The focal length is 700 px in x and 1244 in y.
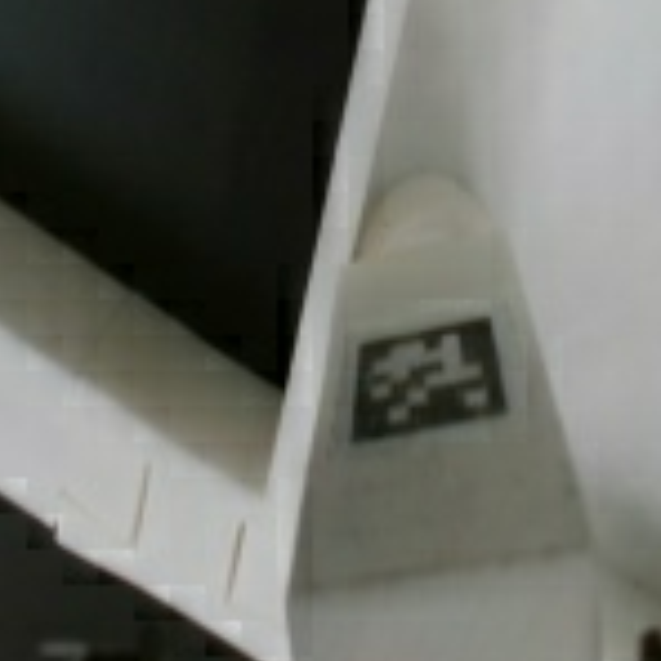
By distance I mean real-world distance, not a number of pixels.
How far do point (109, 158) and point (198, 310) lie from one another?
27 millimetres

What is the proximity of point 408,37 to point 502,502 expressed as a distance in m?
0.083

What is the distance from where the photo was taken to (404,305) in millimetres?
113

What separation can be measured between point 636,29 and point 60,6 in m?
0.120

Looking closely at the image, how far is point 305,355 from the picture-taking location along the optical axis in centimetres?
13.4

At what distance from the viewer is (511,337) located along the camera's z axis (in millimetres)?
100

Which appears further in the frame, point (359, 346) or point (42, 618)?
point (42, 618)

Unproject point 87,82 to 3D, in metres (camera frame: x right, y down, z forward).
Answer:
(-0.053, -0.031, 0.157)

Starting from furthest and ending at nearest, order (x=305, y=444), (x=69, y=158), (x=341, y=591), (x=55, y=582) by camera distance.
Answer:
(x=55, y=582)
(x=69, y=158)
(x=305, y=444)
(x=341, y=591)

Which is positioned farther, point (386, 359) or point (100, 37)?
point (100, 37)

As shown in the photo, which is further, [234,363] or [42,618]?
[42,618]

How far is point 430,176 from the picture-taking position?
0.149m

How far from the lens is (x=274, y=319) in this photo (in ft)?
0.534

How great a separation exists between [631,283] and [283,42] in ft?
0.263

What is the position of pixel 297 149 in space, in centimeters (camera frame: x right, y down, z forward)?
(-0.7, -2.2, 15.5)

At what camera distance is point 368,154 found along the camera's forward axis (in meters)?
0.125

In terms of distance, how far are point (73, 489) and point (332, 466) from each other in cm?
7.8

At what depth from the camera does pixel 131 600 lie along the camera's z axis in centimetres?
18.3

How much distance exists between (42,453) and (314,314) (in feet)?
0.187

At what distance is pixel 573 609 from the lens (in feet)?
0.221

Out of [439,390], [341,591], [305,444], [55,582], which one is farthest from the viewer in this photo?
[55,582]

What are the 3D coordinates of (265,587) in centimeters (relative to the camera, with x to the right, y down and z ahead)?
(-1.3, 2.9, 14.4)

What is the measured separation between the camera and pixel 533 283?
0.500 ft
